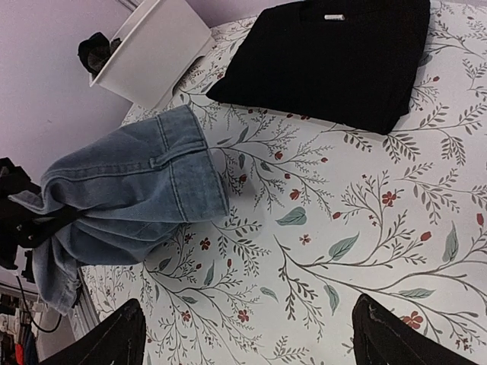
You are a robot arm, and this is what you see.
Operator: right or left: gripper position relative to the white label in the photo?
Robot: left
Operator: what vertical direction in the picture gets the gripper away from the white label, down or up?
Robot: down
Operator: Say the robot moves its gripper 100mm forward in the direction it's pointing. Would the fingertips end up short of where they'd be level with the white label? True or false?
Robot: true
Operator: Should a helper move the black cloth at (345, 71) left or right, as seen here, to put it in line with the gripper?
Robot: left
